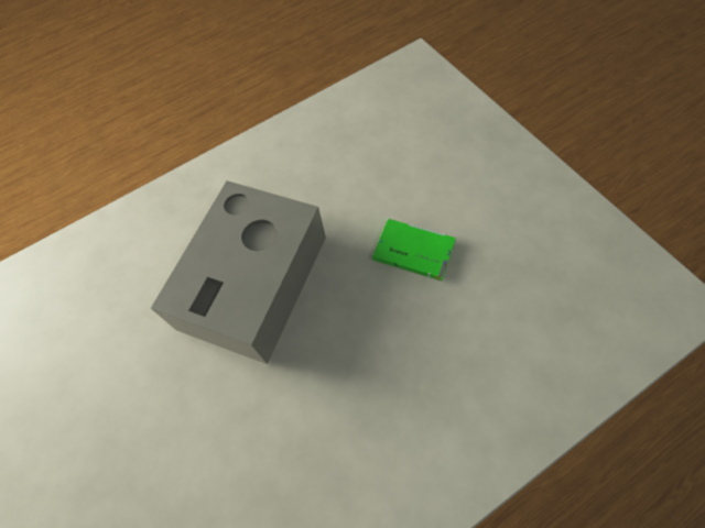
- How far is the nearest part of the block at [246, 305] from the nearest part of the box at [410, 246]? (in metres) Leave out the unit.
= 0.074
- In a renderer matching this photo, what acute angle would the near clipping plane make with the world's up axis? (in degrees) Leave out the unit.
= 63
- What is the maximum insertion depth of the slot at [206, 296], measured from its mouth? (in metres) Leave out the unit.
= 0.020
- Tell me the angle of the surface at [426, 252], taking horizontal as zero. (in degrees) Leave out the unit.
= 0
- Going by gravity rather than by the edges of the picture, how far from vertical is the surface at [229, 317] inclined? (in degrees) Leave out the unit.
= 90
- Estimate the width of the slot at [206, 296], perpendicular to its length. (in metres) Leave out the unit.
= 0.023
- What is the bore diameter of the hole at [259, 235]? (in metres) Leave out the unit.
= 0.045
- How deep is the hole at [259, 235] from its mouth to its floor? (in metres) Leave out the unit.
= 0.009
